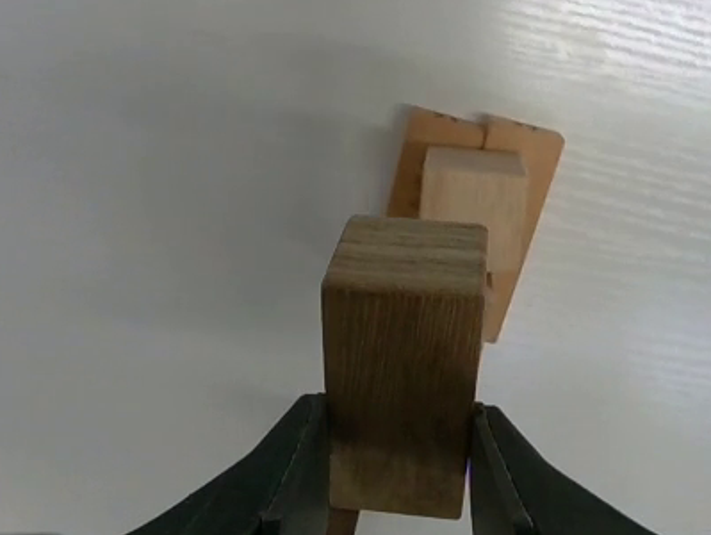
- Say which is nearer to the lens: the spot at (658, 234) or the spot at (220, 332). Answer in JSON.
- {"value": "spot at (658, 234)"}
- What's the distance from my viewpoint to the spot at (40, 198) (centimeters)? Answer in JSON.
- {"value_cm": 26.2}
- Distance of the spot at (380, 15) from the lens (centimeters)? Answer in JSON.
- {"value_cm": 22.3}
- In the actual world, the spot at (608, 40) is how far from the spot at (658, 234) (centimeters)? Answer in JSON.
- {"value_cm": 6.8}
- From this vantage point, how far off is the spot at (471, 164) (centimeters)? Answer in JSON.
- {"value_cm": 20.2}
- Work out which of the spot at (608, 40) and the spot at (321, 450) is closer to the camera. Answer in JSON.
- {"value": "spot at (321, 450)"}
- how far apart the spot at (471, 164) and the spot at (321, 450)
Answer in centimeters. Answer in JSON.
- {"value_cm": 10.6}
